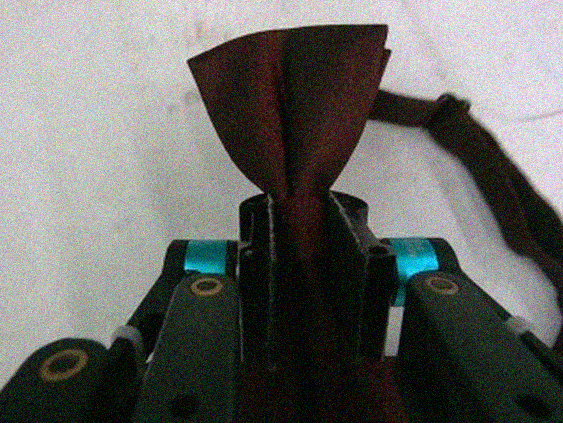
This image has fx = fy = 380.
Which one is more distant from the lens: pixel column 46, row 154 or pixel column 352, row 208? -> pixel column 46, row 154
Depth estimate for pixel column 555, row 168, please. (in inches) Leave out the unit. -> 5.8
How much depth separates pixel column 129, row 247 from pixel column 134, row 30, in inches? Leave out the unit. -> 1.0
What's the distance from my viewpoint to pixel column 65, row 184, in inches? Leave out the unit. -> 5.8
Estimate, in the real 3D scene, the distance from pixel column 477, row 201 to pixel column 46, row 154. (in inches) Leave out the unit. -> 6.7
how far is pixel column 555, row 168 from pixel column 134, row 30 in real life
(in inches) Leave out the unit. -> 7.1
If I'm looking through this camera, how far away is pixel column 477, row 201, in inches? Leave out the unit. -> 5.7
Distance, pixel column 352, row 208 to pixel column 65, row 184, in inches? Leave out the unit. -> 4.6
